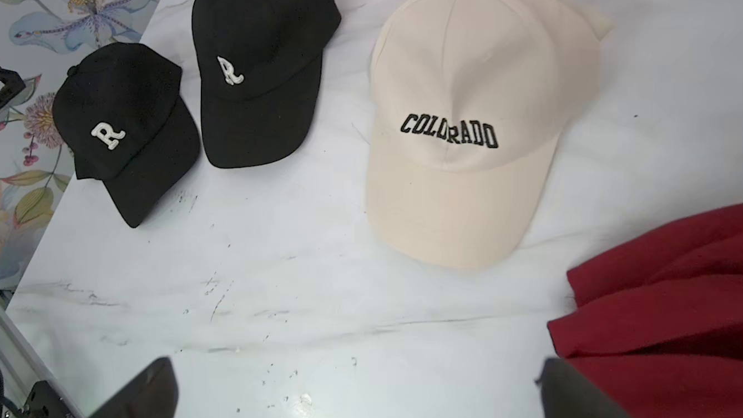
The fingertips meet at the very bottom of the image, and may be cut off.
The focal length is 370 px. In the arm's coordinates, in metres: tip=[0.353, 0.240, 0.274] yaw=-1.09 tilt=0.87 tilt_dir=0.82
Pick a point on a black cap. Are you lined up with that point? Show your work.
Black cap: at (263, 12)
Going straight down, the gripper lands at: (470, 336)
Offset right in the image ≈ -0.173 m
Offset up in the image ≈ 0.293 m
Image right, in the arm's axes = (cos(yaw), sin(yaw)) = (cos(-1.09), sin(-1.09)) = (0.462, -0.887)
Image up, in the arm's axes = (-sin(yaw), cos(yaw)) = (0.887, 0.462)
Move = offset right × image right + offset up × image up = -0.173 × (0.462, -0.887) + 0.293 × (0.887, 0.462) = (0.180, 0.289) m
Target = tip + move = (0.353, 0.240) + (0.180, 0.289) = (0.533, 0.529) m
Length of the move = √(0.180² + 0.289²) = 0.340 m
Lined up (within 0.02 m)? 0.340 ≥ 0.02, so no
